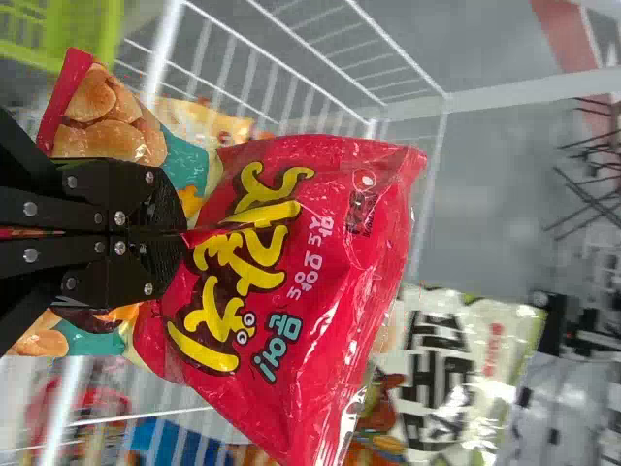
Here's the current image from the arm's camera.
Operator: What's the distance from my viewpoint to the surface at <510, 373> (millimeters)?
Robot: That's 297mm.
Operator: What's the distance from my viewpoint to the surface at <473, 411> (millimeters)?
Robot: That's 292mm.
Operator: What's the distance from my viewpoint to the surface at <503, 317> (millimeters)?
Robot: That's 317mm.
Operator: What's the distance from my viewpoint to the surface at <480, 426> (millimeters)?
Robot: That's 291mm.
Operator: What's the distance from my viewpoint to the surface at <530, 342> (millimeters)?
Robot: That's 307mm.
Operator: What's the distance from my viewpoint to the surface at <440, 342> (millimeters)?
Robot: That's 309mm.
